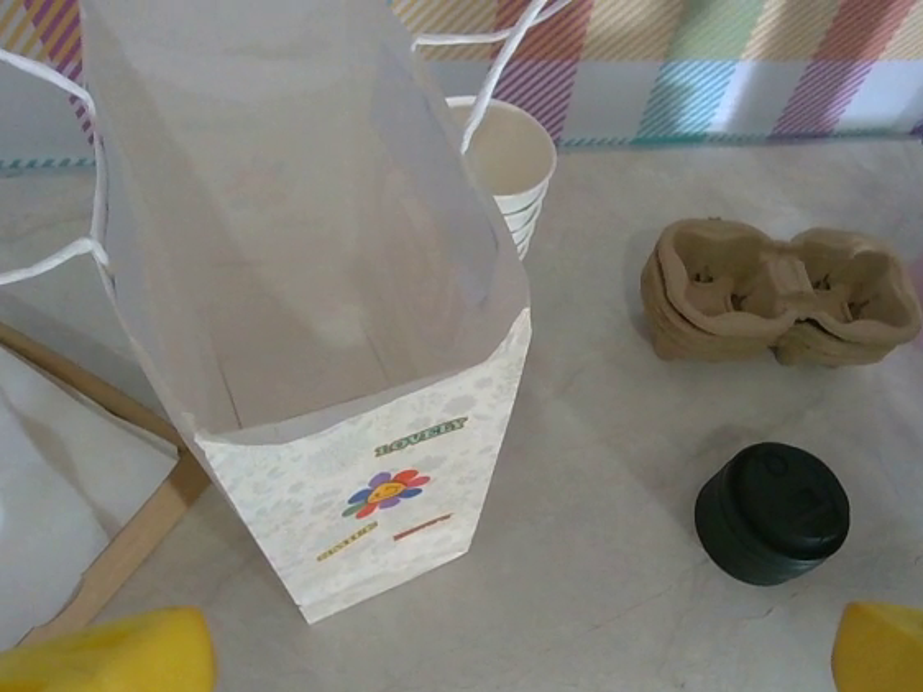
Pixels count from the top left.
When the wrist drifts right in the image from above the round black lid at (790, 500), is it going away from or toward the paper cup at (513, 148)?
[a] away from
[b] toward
a
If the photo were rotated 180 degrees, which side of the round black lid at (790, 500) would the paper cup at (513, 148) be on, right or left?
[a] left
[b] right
b
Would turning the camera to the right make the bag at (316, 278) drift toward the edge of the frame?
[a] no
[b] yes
b
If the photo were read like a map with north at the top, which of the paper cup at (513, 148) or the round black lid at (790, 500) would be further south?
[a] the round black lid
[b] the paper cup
a
